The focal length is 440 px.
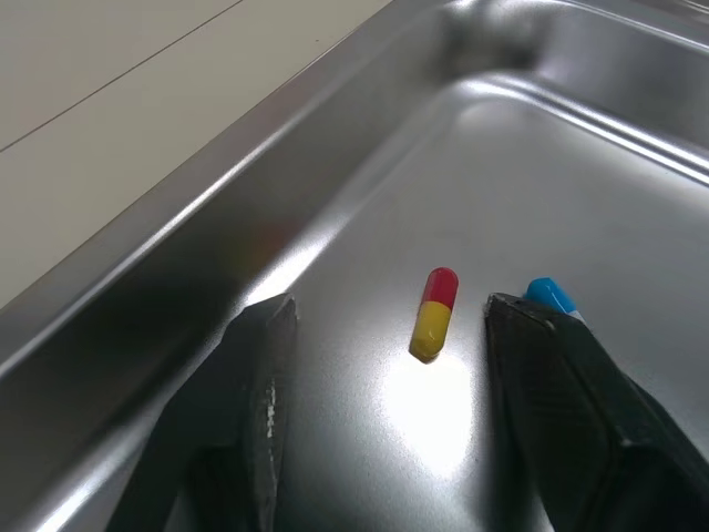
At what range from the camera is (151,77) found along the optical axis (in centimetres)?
16.1

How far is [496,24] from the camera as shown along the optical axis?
0.135 metres

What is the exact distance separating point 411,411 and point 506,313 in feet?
0.098

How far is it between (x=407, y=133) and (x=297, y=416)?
0.092m

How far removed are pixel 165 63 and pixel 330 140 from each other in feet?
0.312

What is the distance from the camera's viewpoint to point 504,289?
0.111 meters

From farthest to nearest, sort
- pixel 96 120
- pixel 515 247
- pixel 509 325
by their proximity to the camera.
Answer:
pixel 96 120
pixel 515 247
pixel 509 325

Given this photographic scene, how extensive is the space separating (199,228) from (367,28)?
3.10 inches

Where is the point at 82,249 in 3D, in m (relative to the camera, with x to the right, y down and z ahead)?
(-0.055, -0.003, 0.085)

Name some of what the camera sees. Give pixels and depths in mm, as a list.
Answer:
- red-yellow capsule [432,314]: 100 mm
- blue-white capsule [548,295]: 102 mm

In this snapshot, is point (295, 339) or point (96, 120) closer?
point (295, 339)

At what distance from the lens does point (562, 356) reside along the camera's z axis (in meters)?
0.069

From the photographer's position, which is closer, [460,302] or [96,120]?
[460,302]

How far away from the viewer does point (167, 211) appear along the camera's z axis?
9.3 cm

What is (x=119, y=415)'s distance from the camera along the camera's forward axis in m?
0.084

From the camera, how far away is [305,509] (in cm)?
8.4

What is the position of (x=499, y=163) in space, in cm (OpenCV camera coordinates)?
(4.3, -3.2, 13.5)

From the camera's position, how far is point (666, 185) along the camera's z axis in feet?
0.418
